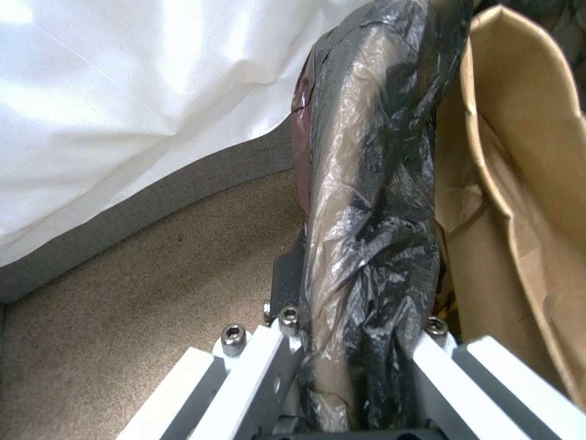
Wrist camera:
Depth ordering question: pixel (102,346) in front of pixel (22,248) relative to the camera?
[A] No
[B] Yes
[A]
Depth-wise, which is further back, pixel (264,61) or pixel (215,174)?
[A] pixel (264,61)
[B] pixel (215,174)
[B]
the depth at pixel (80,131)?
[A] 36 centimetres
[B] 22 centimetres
[B]
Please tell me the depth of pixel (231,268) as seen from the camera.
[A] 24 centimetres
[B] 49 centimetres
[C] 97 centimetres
[B]
